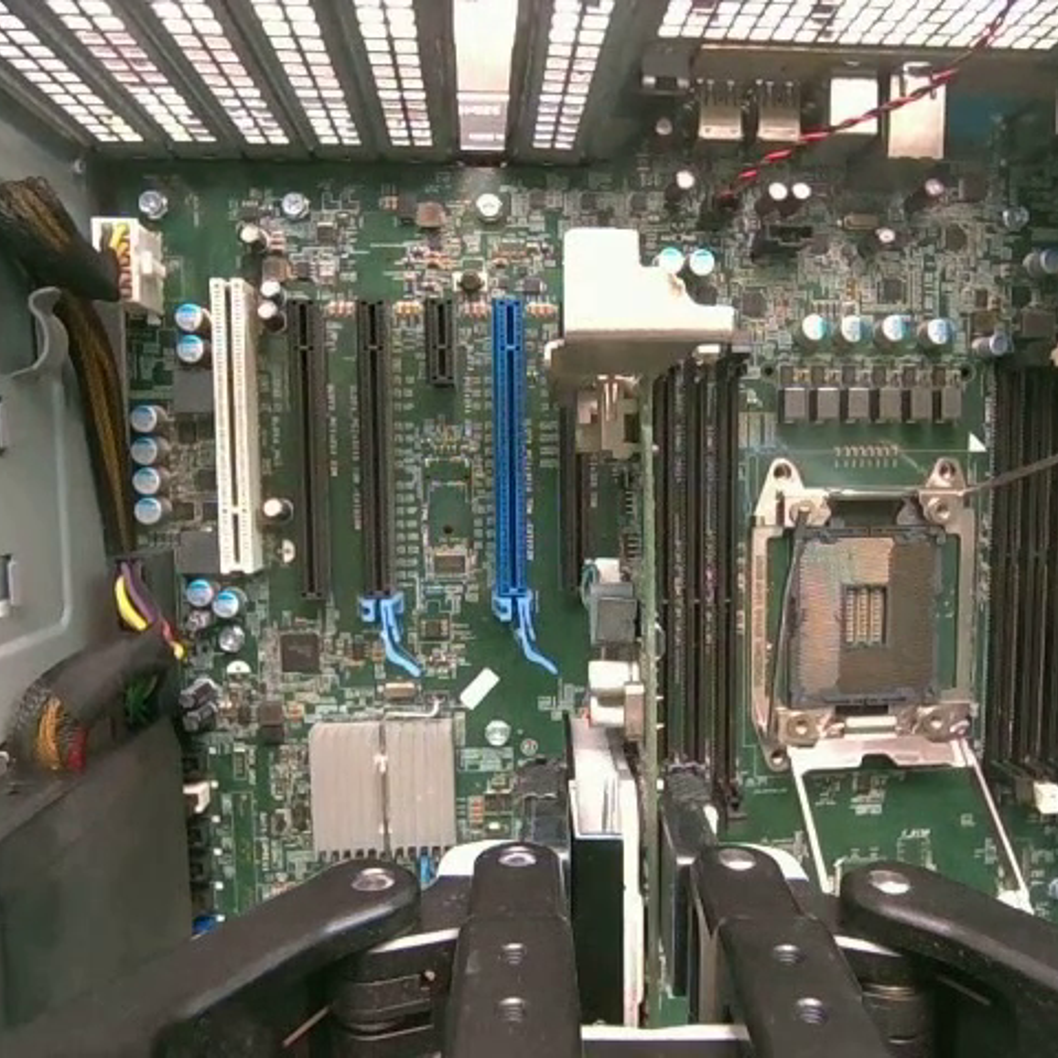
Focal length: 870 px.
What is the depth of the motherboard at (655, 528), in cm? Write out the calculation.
True size ~ 27.3 cm
Endpoints: (140, 519), (998, 534)
Size in the image = sqrt((998 - 140)**2 + (534 - 519)**2) = 858 px
Distance = focal length * true size / size in the image = 870 * 27.3 / 858 = 27.7 cm
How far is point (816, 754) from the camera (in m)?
0.28
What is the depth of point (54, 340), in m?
0.22
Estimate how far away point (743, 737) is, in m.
0.28
